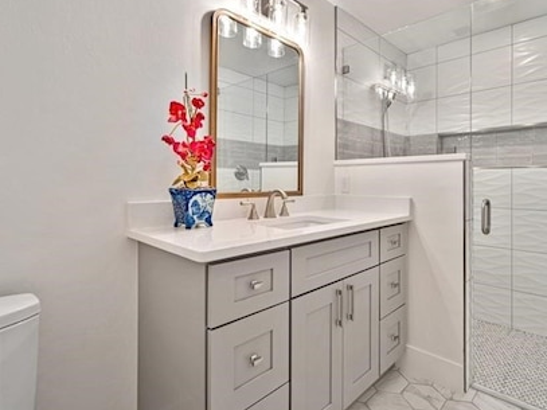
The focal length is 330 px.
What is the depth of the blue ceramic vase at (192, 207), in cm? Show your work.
Endpoints: (168, 193), (216, 193)
Physical span ≈ 18.8 cm
Span in pixels = 216 - 168 = 48 px
Depth = focal length · physical span / span in pixels = 330 · 18.8 / 48 = 129.2 cm
